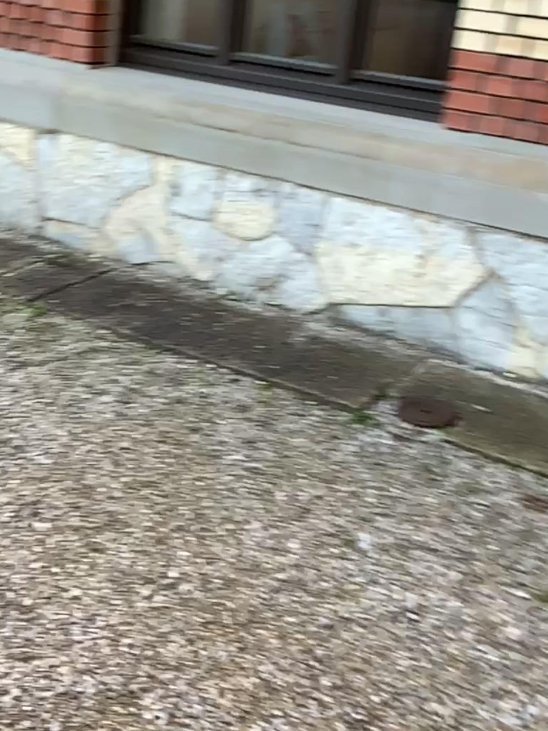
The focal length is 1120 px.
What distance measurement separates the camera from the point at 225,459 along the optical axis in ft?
11.2

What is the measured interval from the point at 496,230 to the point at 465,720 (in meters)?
2.15

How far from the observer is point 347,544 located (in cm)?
303

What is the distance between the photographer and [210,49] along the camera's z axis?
15.8 ft

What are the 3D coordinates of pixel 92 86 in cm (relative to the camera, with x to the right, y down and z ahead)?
(-80, -123, 487)

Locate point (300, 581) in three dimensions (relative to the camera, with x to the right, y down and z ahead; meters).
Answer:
(0.06, 0.53, 2.84)

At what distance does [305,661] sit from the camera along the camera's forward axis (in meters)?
2.54

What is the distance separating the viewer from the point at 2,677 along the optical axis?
2340mm

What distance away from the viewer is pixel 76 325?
14.0ft

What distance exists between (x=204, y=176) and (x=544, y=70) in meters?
1.46

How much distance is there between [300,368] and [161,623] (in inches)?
64.5

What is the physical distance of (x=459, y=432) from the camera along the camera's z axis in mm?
3781

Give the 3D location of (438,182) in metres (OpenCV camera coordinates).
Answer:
(0.61, -0.68, 4.20)

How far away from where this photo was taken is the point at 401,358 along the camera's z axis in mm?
4236

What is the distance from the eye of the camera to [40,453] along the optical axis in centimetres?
329
